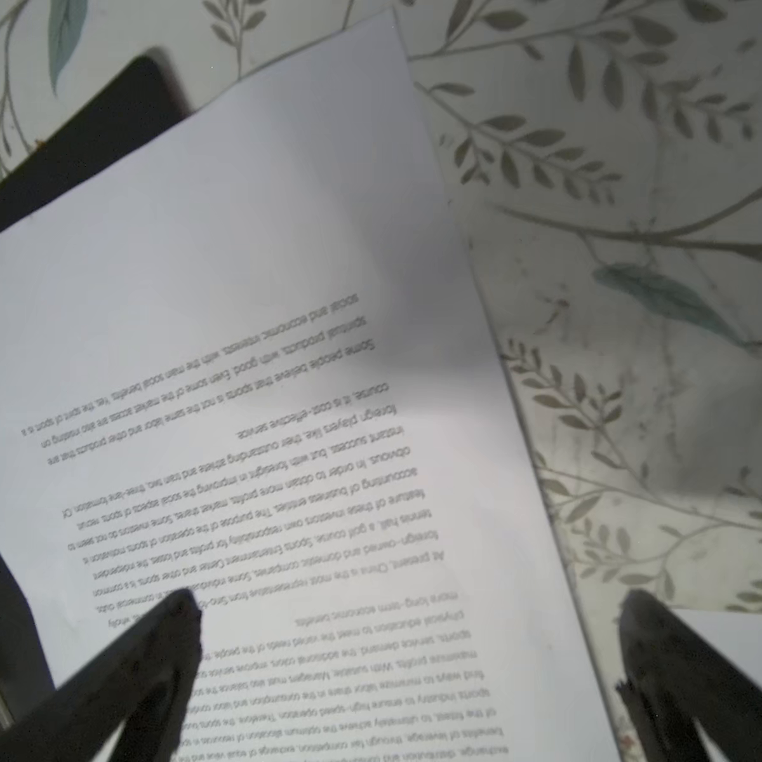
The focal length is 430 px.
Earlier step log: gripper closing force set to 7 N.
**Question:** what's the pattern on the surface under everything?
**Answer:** It has a botanical print of leafy branches on a pale background.

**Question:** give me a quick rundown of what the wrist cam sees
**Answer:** A white page of printed text lies at an angle, appearing upside down, over a dark flat object on a pale patterned surface. Part of another white item shows at the lower right. Two dark gripper fingers come in at the bottom left and bottom right.

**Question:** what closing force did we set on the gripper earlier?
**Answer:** The gripper closing force was set to 7 N.

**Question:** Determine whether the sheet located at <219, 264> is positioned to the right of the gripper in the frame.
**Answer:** no

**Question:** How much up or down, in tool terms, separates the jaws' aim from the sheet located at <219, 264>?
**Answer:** up 5.6 cm

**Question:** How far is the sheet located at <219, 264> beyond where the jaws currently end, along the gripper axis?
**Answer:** about 7.3 cm

